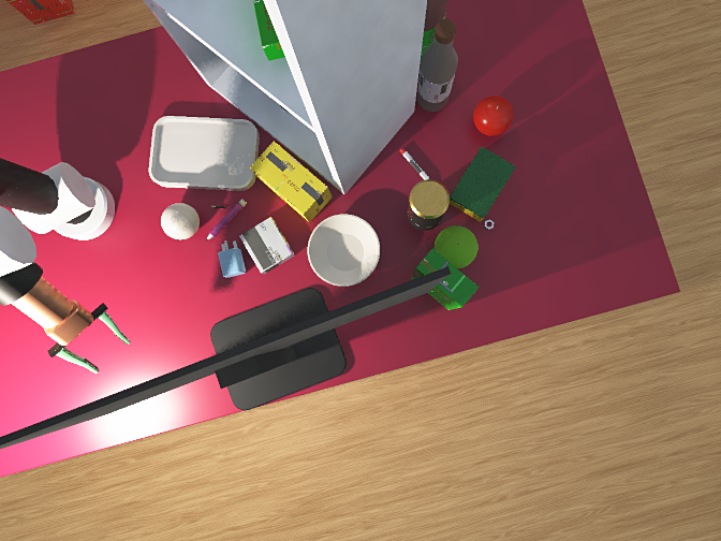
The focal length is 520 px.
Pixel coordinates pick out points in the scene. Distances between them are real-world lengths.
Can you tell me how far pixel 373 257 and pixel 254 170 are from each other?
261mm

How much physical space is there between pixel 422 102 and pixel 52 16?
1581mm

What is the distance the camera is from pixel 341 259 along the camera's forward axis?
96.2 centimetres

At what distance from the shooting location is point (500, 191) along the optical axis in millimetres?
923

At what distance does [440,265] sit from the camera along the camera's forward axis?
770mm

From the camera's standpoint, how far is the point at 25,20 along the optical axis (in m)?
1.856

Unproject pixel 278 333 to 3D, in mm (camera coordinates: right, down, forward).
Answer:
(-81, 63, 518)

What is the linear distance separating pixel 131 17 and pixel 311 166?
131.4 centimetres

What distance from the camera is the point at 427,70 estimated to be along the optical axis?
2.771 ft

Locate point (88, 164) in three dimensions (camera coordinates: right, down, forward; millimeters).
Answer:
(-526, -204, 1013)

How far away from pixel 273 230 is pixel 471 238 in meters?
0.358

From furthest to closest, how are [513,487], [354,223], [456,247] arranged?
[513,487] → [354,223] → [456,247]

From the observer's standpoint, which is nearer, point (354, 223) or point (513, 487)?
point (354, 223)

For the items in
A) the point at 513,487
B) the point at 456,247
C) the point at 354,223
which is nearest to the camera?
the point at 456,247

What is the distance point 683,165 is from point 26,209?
181.3 centimetres

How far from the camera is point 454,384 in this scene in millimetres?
1647

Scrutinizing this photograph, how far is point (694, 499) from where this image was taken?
157.2cm

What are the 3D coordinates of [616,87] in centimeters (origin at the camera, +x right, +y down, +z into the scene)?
(85.4, -60.9, 171.2)

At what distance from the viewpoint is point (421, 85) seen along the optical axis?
2.992 ft

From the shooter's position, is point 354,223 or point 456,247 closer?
point 456,247

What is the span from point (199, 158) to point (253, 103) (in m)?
0.148

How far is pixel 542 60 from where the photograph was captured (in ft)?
3.222
